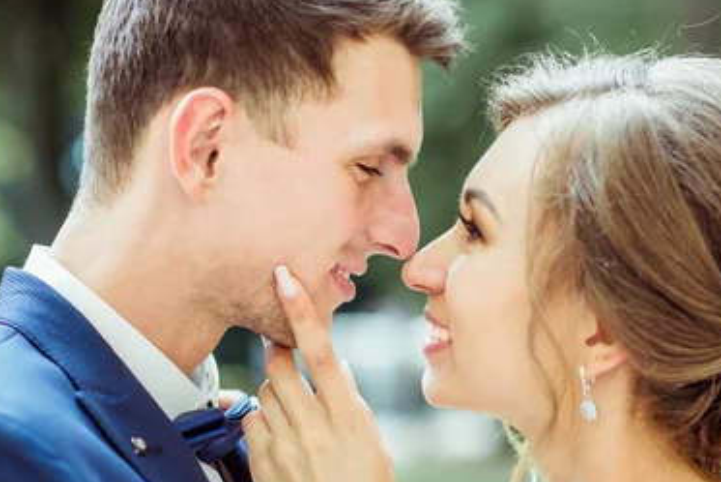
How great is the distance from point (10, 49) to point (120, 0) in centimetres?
626

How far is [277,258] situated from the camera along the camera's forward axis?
211cm

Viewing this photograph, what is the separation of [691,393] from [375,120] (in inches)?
23.9

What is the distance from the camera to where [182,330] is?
2.09 m

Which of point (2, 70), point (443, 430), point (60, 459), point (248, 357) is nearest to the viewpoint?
point (60, 459)

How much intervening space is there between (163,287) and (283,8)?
0.43 meters

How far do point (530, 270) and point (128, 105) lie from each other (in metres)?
0.63

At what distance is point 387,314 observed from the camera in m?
17.6

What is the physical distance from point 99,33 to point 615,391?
95 cm

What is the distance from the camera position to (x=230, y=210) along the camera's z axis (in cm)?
209

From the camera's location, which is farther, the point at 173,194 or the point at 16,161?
the point at 16,161

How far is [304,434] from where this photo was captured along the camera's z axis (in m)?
2.06

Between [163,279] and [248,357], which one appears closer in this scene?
[163,279]

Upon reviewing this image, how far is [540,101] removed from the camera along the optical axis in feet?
7.37

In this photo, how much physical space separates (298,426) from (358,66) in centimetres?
53

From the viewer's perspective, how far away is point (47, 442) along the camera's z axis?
5.71 ft

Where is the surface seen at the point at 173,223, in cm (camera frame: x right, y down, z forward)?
(-26, -2, 207)

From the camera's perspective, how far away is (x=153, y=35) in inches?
82.9

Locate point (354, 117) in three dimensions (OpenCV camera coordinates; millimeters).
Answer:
(-8, -180, 2126)

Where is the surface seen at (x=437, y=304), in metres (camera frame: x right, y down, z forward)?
(0.12, 0.10, 2.26)

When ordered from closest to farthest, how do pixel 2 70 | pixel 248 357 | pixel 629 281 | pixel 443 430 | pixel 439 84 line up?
pixel 629 281 → pixel 2 70 → pixel 439 84 → pixel 248 357 → pixel 443 430

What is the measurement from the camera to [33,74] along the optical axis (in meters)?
8.08

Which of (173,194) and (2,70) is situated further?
(2,70)
